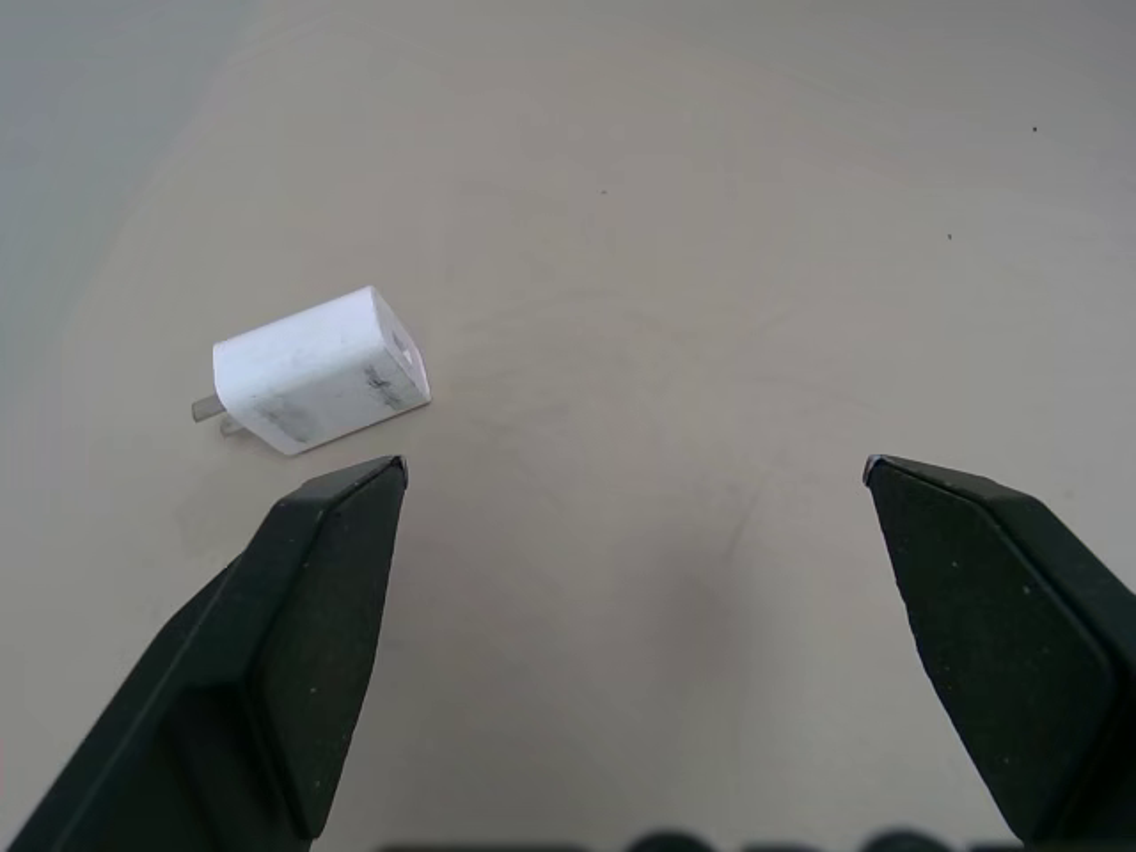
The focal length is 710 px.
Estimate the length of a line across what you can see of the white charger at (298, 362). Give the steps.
Actual size ≈ 3.0 cm
Edges: (282, 318), (328, 441)
Apparent size = √((328 − 282)² + (441 − 318)²) = 131 px
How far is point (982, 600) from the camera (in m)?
0.075
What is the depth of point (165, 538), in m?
0.163
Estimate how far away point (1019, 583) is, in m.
0.068
